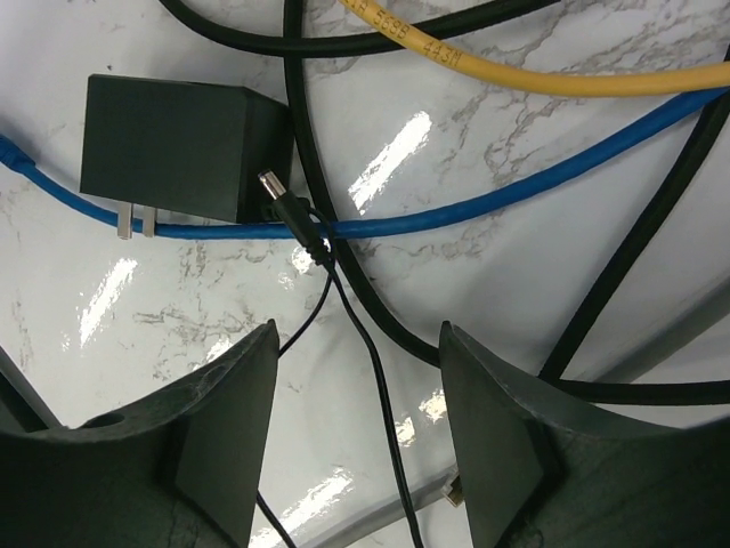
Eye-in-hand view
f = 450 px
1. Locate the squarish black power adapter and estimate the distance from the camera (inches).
x=172, y=150, 6 inches
